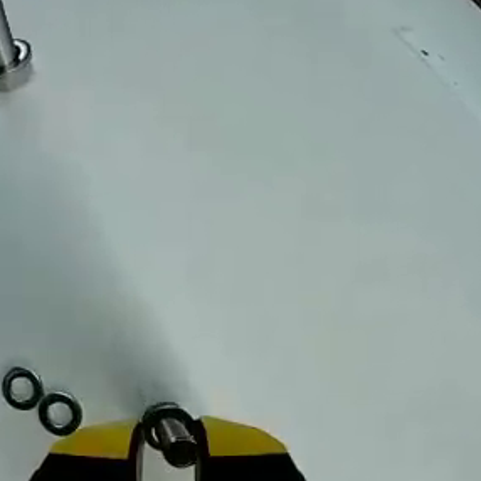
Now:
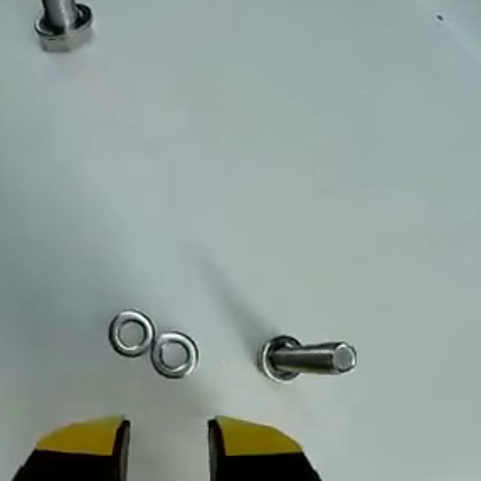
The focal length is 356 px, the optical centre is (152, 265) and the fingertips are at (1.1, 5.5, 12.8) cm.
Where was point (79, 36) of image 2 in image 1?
[19, 74]
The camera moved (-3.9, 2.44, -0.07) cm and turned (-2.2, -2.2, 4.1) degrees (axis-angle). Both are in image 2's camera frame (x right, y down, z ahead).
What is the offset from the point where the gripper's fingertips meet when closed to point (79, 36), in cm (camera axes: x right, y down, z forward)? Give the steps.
In image 1: (19, 74)
Lens distortion: too large to triangulate
Estimated depth ≈ 18.6 cm
Right of the camera ≈ -4.6 cm
Down from the camera ≈ -14.3 cm
Offset = (right, down, depth) − fingertips = (-4.6, -14.3, 18.6) − (1.1, 5.5, 12.8) = (-5.7, -19.8, 5.8) cm
If I closed now, would that point be between the fingertips? no
